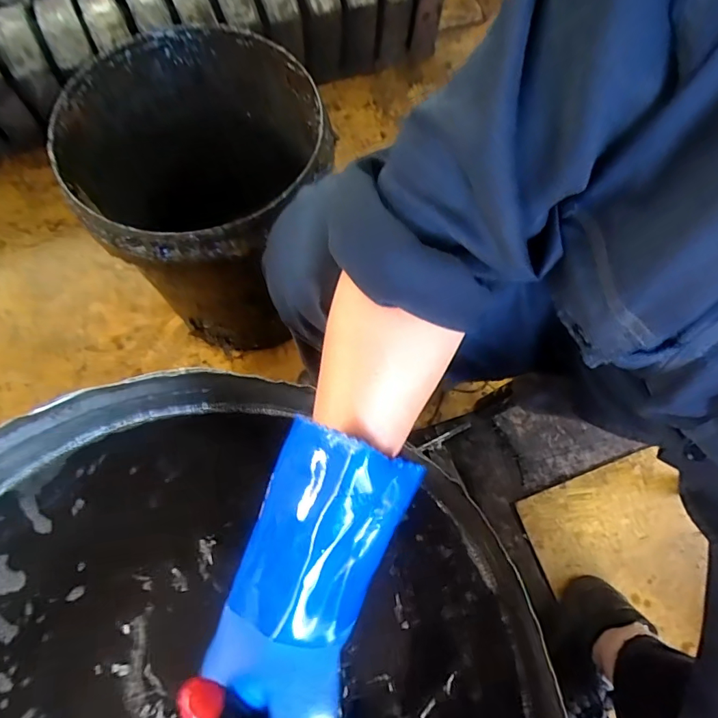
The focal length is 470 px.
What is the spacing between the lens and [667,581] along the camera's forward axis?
69.3cm

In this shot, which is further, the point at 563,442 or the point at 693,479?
the point at 563,442

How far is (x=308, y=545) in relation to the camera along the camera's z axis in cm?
25.4

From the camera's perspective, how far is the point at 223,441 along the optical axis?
47.2 cm

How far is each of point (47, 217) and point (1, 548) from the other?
673mm

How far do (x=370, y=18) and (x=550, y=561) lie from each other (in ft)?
3.236

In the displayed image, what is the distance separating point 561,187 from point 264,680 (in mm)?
289

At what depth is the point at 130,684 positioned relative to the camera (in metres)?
0.384

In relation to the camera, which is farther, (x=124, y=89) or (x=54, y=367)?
(x=54, y=367)

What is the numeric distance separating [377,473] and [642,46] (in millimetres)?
216

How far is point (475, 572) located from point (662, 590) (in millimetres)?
454

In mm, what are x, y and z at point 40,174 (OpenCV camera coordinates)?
(-616, -356, 908)

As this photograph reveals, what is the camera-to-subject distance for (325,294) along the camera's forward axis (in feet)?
0.976

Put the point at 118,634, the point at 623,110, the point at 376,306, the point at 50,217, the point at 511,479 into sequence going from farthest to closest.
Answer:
the point at 50,217 → the point at 511,479 → the point at 118,634 → the point at 376,306 → the point at 623,110

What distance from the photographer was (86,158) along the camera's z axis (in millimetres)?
565

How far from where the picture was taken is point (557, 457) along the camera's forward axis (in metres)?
0.744

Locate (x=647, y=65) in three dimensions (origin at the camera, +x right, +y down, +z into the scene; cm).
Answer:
(9.6, -9.8, 15.7)

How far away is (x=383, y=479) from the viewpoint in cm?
26.7

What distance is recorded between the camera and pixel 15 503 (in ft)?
1.437

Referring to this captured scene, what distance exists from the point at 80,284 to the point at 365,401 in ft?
2.446

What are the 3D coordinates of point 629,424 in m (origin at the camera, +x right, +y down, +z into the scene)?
(0.211, 0.051, 0.366)

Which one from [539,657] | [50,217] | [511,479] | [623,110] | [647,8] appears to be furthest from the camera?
[50,217]

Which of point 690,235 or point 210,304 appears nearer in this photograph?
point 690,235
